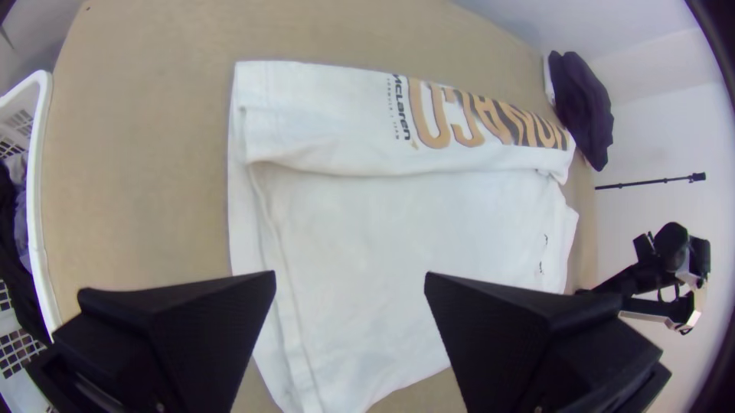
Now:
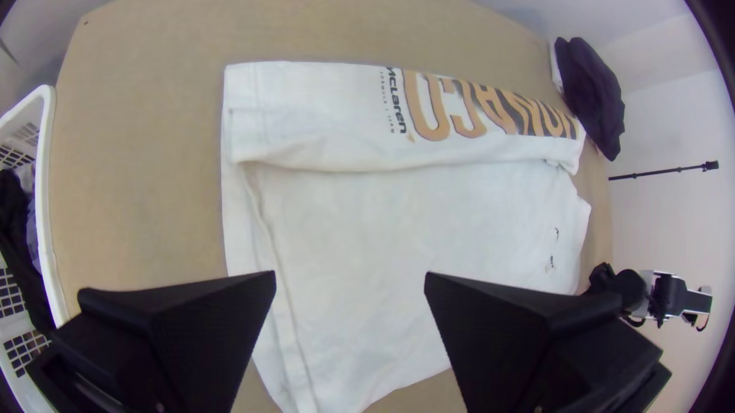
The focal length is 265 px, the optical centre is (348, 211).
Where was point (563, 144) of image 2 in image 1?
[554, 154]
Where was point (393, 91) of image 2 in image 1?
[398, 98]
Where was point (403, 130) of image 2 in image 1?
[407, 137]
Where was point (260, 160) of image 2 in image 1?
[273, 161]
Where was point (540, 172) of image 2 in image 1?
[531, 181]
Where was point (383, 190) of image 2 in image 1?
[388, 194]
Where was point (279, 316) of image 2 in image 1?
[284, 318]
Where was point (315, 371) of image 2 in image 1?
[319, 373]
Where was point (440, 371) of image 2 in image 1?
[438, 371]
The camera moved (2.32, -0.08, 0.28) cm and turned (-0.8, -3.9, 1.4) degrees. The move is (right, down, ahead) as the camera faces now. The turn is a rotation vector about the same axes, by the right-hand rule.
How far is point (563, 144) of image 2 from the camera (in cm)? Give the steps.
Same point in image 1: (554, 154)
Lens distortion: too large to triangulate
Depth by eye ≈ 31.9 cm
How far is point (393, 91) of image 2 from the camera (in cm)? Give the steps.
Same point in image 1: (398, 98)
Lens distortion: too large to triangulate
Depth by eye ≈ 27.0 cm
